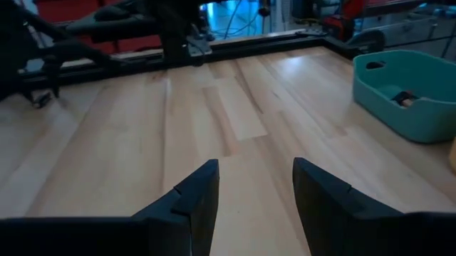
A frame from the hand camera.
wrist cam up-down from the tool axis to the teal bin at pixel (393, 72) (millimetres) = up by 13
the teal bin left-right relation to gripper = right
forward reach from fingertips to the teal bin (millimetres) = 270
